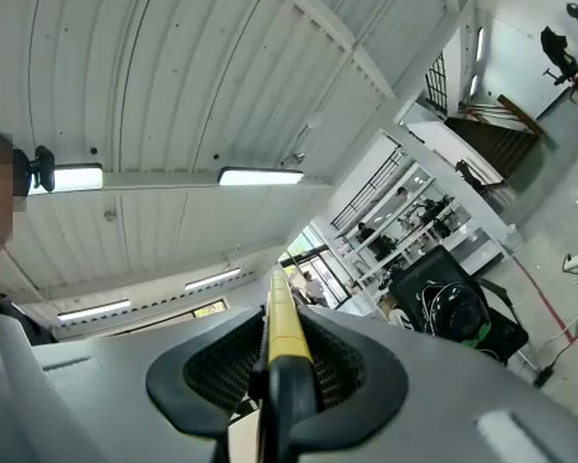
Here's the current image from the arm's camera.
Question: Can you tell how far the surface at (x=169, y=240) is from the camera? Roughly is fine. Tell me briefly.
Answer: The surface at (x=169, y=240) lies at roughly 2.5m from the camera.

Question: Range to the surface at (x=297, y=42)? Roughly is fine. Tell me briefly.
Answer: The estimated depth of the surface at (x=297, y=42) from the camera is 1.3m.

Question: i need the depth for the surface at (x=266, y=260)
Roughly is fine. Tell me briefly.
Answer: The estimated depth of the surface at (x=266, y=260) from the camera is 5.5m.

